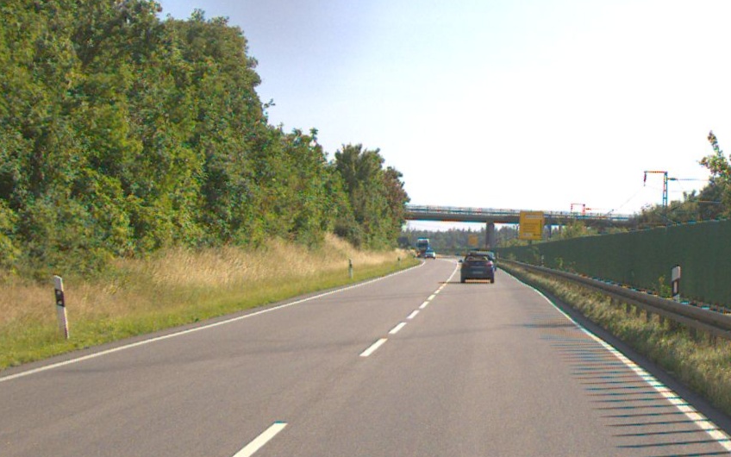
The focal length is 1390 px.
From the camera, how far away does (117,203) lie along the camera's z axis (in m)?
37.9

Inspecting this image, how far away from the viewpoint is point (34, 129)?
33.7 meters

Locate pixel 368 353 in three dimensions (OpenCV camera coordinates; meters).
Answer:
(0.05, 1.77, 20.90)

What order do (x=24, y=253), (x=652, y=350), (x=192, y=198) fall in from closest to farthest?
(x=652, y=350), (x=24, y=253), (x=192, y=198)

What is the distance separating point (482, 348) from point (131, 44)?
73.9 ft

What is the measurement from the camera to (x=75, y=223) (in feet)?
117

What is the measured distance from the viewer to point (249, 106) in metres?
59.6

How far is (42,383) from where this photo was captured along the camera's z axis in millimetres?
16274

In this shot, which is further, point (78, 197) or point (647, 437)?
point (78, 197)

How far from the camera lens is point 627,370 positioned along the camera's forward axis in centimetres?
1771

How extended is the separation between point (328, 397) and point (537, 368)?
448 cm

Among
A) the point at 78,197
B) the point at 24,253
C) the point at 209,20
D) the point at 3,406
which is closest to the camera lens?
the point at 3,406

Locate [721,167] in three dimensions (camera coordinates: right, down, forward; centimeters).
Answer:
(813, -134, 3120)

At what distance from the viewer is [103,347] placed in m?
21.8

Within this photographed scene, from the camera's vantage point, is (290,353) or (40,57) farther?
(40,57)

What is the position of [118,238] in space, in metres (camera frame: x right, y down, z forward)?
(-6.89, 0.28, 40.18)

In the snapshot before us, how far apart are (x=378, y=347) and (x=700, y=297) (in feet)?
16.7

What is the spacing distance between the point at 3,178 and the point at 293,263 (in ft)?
121

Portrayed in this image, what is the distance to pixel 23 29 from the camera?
26.4 meters

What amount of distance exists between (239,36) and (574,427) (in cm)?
5470

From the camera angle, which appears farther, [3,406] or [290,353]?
[290,353]

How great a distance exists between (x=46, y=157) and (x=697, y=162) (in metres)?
15.1

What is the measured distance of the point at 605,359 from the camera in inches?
767
